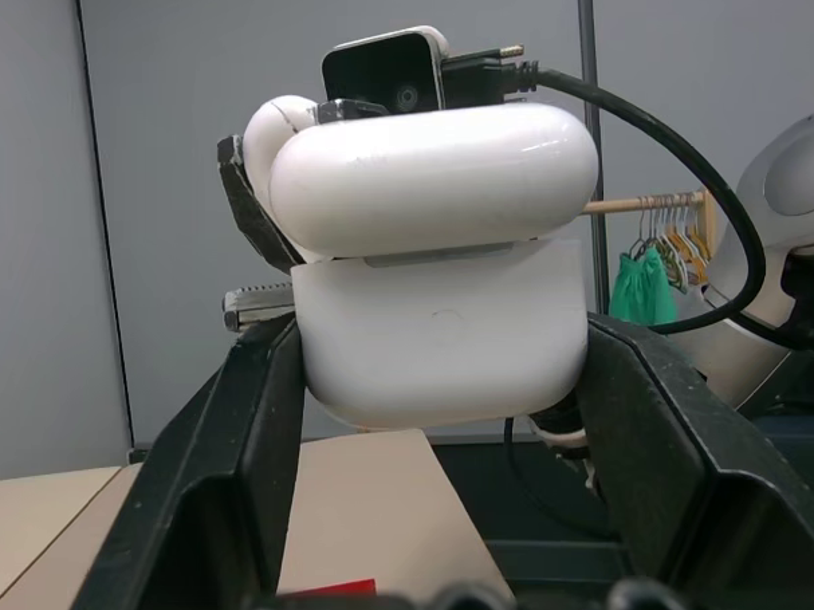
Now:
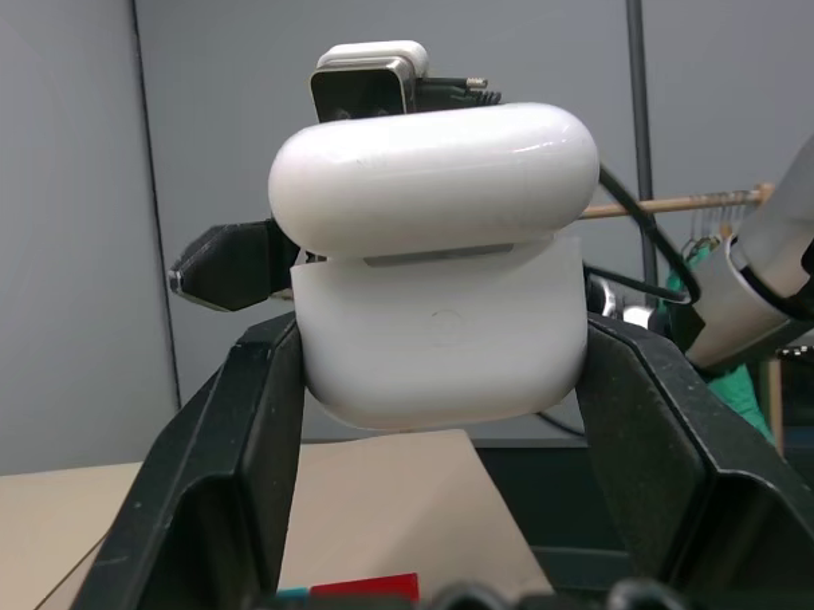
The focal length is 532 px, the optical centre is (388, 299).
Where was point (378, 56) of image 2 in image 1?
moved
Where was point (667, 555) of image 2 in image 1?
on the gripper
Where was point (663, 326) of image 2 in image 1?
hidden
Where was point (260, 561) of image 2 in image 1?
on the gripper
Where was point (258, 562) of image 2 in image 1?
on the gripper
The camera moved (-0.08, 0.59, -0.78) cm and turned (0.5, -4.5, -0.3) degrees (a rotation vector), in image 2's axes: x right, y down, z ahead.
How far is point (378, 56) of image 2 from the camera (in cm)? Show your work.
In image 1: it moved, so can't triangulate
Depth ≈ 20.0 cm
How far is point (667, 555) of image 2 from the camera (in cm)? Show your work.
In image 1: it moves with the camera, so can't triangulate
Depth ≈ 6.5 cm
